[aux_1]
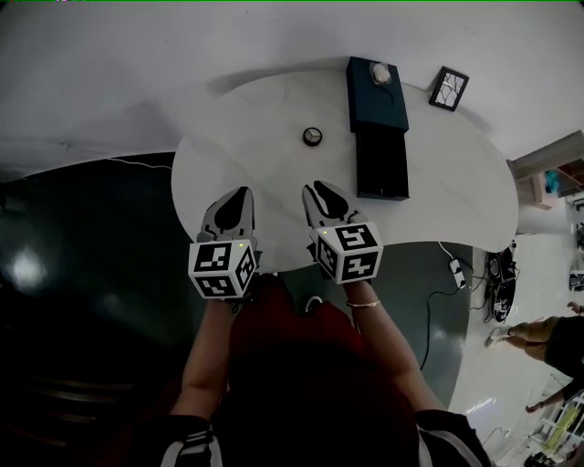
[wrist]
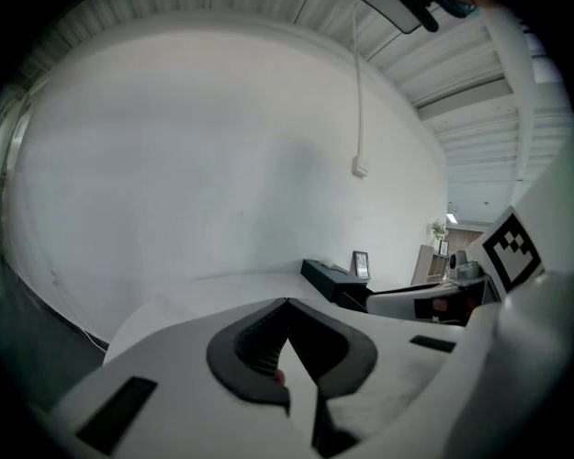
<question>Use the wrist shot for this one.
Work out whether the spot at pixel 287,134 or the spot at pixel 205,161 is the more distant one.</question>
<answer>spot at pixel 287,134</answer>
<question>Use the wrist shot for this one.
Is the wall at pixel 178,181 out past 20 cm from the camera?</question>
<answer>Yep</answer>
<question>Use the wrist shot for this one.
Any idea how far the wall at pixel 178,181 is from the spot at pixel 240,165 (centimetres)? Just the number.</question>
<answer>22.5</answer>
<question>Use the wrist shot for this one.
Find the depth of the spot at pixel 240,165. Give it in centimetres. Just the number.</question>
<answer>46.4</answer>
